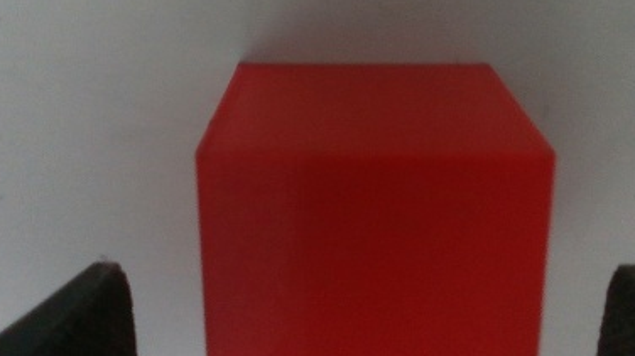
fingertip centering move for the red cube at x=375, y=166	Right 0.0 in, then up 1.1 in.
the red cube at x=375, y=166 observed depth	4.3 in.
